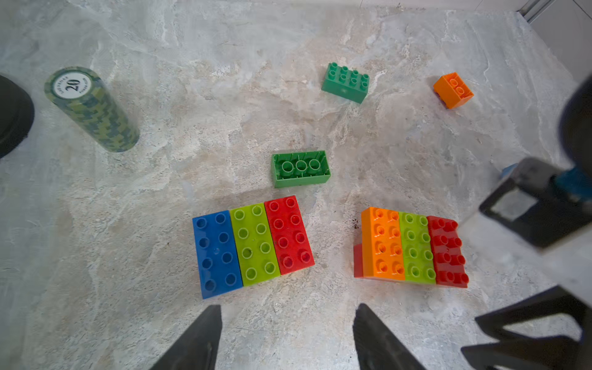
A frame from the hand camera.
In this photo, does the green patterned cylinder at <91, 109> lie less than 40cm from the point the shot was taken from? Write 1 for yes and 0 for no.
1
In terms of distance from the camera, by what margin does point <407, 51> exceed point <106, 79>?
approx. 11.4cm
From the camera, how far is point <254, 278>?
approx. 16.2cm
Checking: how far is point <427, 71> from my camera right now?
approx. 35.5cm
How much is the distance from point <254, 278> to the green patterned cylinder at <91, 109>?
approx. 19.0cm
Give me the range from the camera to point <68, 199>.
approx. 19.9cm
